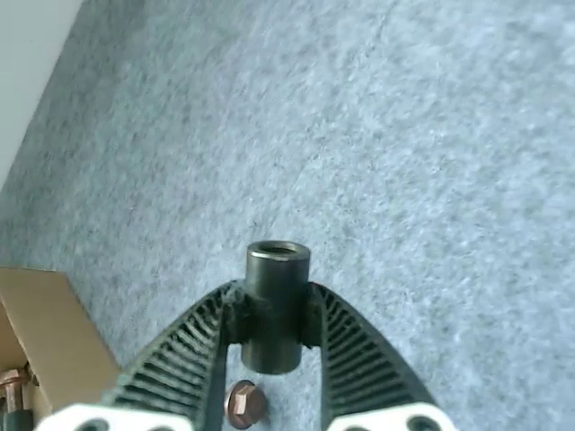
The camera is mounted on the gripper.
3D distance between pixel (263, 308) and pixel (210, 343) = 20 millimeters
the held sleeve at pixel (278, 270) camera depth = 108 millimeters
farther-by pixel (226, 181) vs pixel (210, 343) = 131 millimeters
